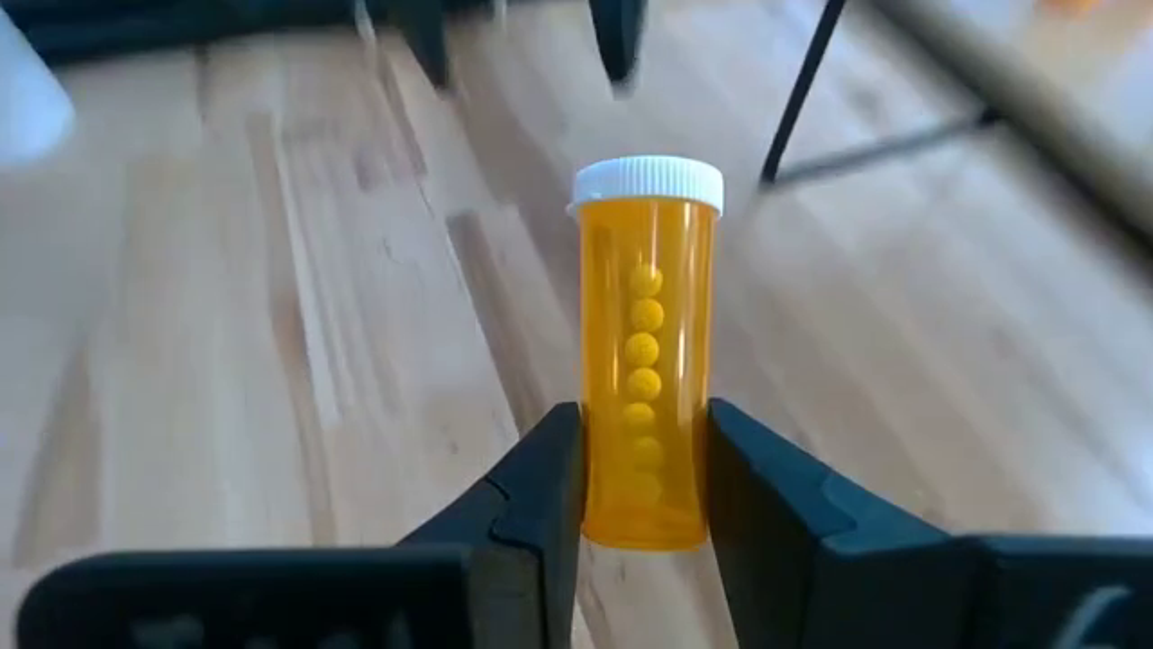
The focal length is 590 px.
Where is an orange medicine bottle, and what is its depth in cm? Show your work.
Pixel: (645, 197)
Opposite edges: (647, 157), (647, 548)
Size in the image = 548 - 157 = 391 px
True size ~ 6.4 cm
Distance = focal length * true size / size in the image = 590 * 6.4 / 391 = 9.7 cm
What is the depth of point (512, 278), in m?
0.33
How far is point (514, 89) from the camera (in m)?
0.42
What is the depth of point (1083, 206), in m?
0.39
